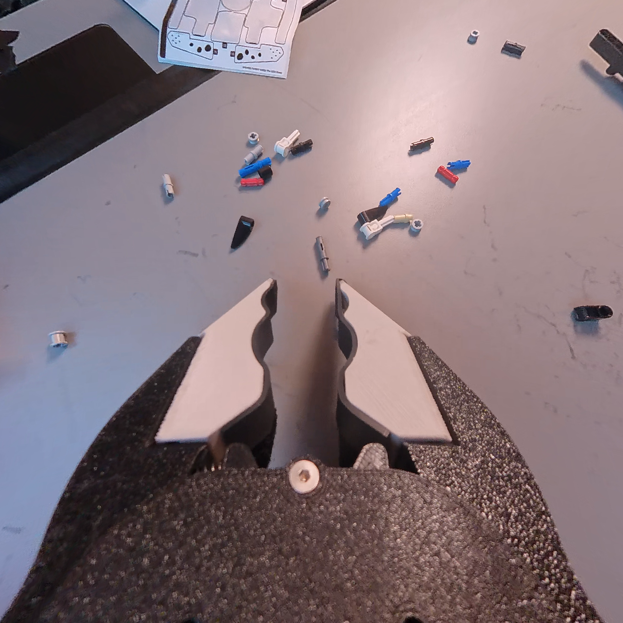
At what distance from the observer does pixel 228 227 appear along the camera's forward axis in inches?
6.83

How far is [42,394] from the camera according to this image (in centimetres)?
14.6

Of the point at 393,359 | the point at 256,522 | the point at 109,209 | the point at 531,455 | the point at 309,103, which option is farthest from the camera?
the point at 309,103

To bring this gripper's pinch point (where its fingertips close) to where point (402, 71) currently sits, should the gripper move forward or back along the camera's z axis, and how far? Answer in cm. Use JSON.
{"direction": "forward", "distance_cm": 5.5}

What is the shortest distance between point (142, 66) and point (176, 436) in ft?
0.960

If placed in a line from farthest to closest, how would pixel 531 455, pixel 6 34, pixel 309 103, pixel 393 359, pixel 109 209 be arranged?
pixel 6 34
pixel 309 103
pixel 109 209
pixel 531 455
pixel 393 359

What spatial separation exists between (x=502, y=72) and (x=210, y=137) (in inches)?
9.17

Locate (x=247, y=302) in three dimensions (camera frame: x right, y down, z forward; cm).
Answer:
(-2.8, -0.4, 11.4)

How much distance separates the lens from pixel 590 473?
0.438 ft

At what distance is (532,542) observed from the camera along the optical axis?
47mm

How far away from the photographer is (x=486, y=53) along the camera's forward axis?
0.694 ft

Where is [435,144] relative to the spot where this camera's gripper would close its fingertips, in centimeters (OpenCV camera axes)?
(9.0, -10.7, 3.7)

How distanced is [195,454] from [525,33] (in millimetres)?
367

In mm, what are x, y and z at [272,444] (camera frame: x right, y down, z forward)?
(-21, 71, 139)

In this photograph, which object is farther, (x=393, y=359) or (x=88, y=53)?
(x=88, y=53)

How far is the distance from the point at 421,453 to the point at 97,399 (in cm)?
16.9

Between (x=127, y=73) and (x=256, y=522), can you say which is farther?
(x=127, y=73)

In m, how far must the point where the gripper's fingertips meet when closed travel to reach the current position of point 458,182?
0.129

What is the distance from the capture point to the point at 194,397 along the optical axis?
7.2 centimetres

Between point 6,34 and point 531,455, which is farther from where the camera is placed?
point 6,34

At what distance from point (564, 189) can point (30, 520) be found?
36.7cm

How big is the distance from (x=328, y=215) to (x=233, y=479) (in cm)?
16.0

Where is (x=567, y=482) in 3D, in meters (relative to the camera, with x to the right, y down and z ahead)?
(0.130, 0.086, 0.132)

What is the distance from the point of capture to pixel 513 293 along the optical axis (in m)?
0.159

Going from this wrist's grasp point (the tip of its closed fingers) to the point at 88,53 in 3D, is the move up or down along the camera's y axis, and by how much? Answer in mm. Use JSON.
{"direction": "up", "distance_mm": 199}

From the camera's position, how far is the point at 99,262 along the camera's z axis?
168 millimetres

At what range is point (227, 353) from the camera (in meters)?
0.088
